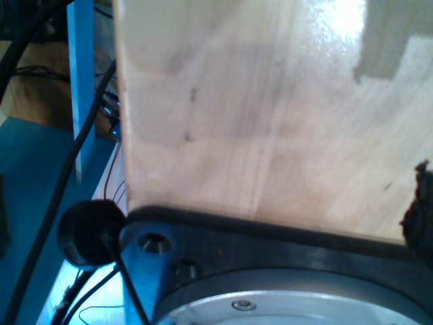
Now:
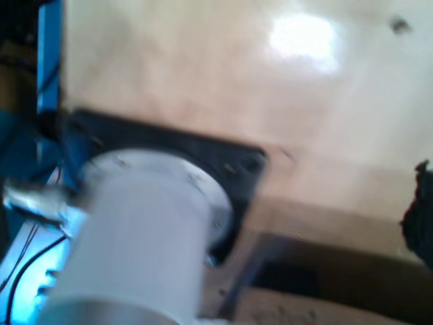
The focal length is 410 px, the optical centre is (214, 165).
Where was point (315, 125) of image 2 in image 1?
out of view
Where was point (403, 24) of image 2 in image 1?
out of view
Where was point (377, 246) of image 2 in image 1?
out of view
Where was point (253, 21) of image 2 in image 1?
out of view
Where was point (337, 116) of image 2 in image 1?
out of view
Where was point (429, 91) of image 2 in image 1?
out of view
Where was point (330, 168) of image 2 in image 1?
out of view
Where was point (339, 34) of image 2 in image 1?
out of view
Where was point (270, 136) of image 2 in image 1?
out of view
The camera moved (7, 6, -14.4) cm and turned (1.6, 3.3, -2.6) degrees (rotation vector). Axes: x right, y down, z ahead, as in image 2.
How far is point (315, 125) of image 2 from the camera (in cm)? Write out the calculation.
In image 1: out of view, so can't triangulate
Estimated depth ~ 28.1 cm
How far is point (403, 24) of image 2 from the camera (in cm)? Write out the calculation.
In image 1: out of view, so can't triangulate
Estimated depth ~ 23.3 cm
